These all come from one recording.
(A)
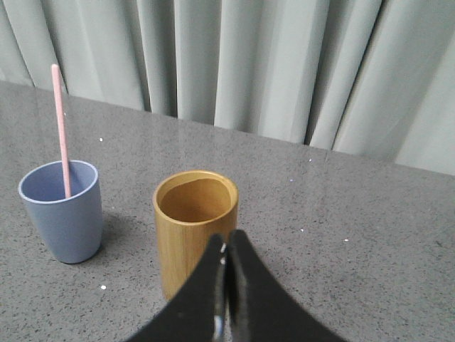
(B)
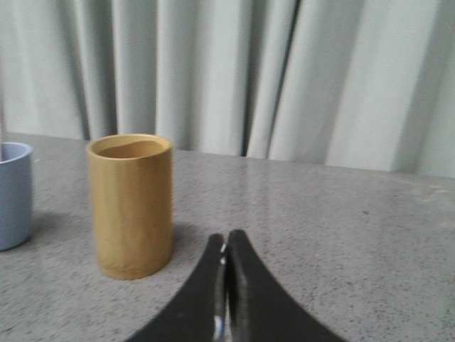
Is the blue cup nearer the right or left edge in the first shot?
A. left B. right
A
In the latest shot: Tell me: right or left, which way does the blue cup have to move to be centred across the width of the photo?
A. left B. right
B
